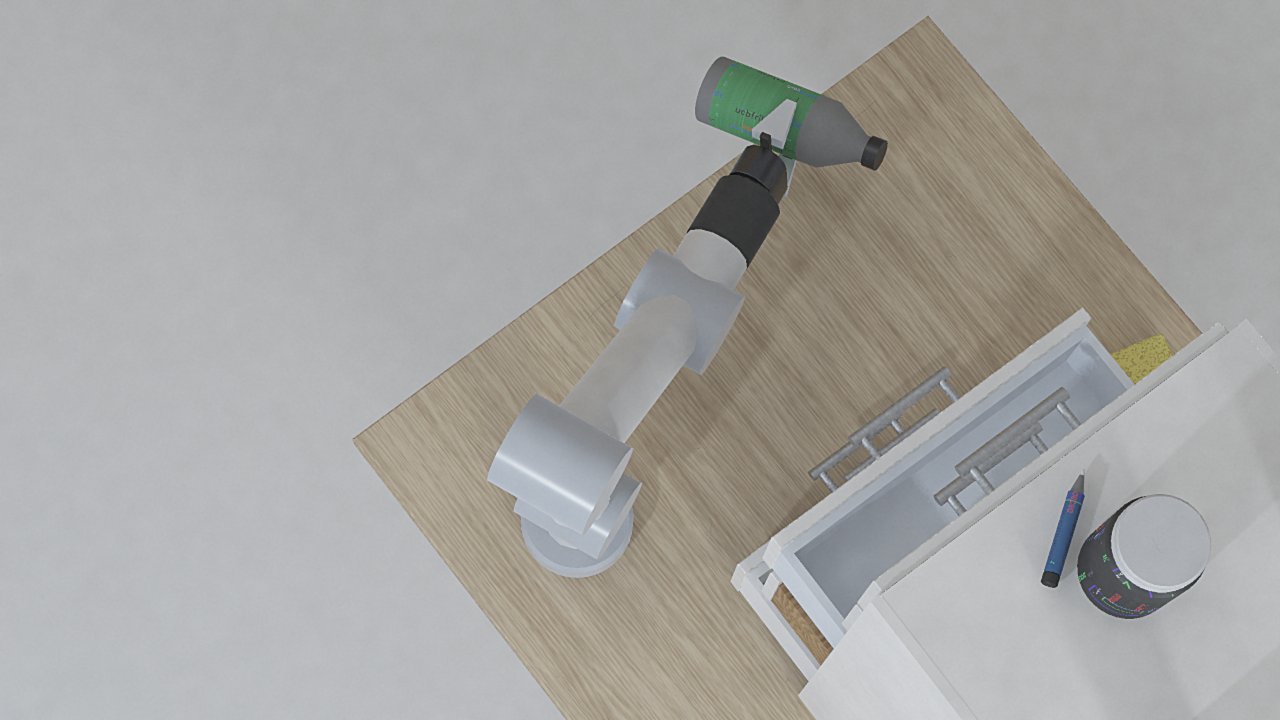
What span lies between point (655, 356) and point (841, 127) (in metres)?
0.32

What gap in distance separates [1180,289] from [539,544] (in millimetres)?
1263

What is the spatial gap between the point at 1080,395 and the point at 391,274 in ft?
4.18

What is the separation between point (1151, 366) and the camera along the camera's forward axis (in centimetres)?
235.3

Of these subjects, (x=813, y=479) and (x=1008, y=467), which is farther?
(x=813, y=479)

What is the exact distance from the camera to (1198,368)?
1.81 metres

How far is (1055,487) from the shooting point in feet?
5.86

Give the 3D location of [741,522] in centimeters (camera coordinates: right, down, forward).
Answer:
(9.9, 15.8, 233.5)

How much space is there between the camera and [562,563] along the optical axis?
7.493 ft

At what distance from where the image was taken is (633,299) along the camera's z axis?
212.7 centimetres

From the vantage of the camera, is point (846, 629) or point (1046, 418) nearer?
point (846, 629)

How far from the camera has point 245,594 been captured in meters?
3.07

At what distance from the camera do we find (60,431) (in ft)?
10.21

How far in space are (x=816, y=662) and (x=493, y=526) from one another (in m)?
0.34

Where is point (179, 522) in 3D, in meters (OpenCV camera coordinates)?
(-0.591, 0.209, 3.087)

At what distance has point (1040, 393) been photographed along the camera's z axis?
2140 millimetres
